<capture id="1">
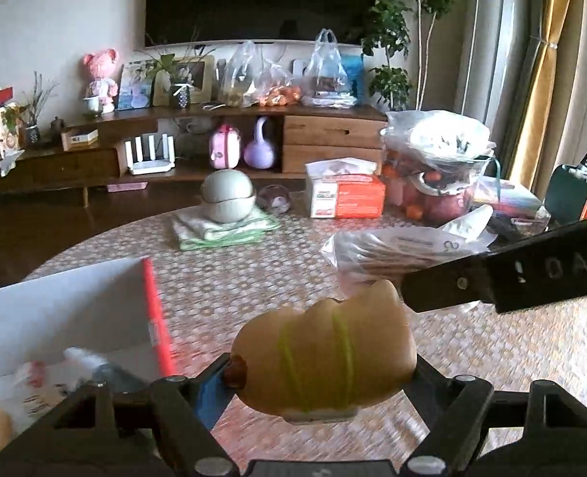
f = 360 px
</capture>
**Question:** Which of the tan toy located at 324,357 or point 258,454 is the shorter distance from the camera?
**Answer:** The tan toy located at 324,357 is closer.

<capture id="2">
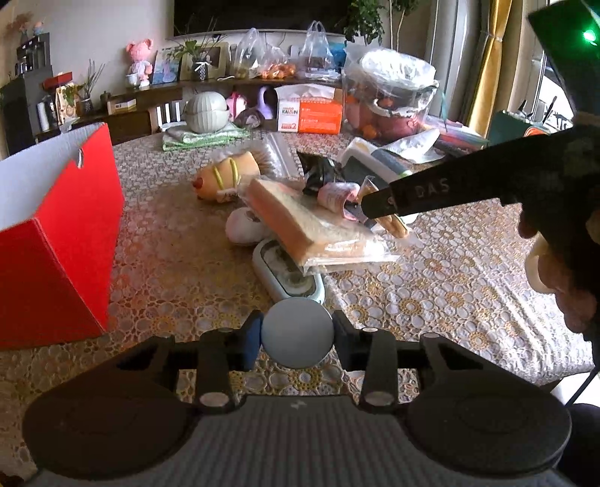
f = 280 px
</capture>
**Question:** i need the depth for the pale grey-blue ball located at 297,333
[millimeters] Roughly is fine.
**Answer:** That's 115 millimetres.

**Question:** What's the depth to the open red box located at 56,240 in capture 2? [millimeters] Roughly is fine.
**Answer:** It's 121 millimetres away.

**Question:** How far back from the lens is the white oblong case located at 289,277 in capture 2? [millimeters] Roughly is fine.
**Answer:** Maybe 210 millimetres.

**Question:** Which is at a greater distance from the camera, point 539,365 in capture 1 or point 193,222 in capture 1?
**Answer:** Point 193,222 in capture 1, I'd say.

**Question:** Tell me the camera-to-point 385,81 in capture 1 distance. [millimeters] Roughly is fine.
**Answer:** It's 1730 millimetres away.

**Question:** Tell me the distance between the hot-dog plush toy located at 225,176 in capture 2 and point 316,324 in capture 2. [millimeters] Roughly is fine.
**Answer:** I get 224 millimetres.

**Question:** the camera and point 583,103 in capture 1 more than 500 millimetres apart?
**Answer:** yes

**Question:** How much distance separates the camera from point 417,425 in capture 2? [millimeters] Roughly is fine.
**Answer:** Somewhere near 49 millimetres.

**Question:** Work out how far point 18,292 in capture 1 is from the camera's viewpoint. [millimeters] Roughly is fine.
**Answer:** Its depth is about 280 millimetres.

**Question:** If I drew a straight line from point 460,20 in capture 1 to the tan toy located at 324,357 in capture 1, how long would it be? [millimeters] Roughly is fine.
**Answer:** 2058 millimetres

